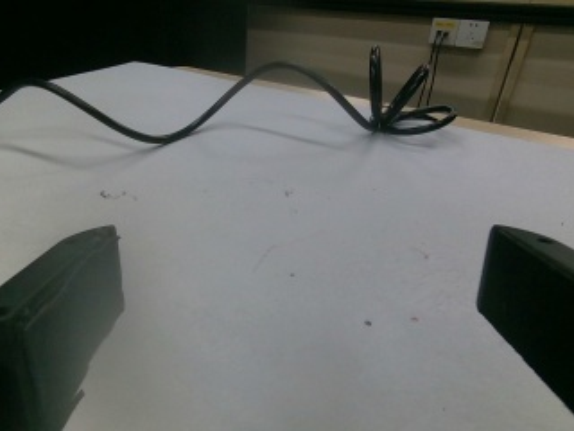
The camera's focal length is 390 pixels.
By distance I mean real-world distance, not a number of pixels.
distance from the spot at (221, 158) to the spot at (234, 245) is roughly 4.8 inches
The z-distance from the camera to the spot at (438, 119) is 15.7 inches.
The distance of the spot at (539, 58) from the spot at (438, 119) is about 43.9 inches.
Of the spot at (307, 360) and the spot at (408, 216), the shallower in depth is the spot at (307, 360).
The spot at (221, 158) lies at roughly 12.8 inches from the camera.
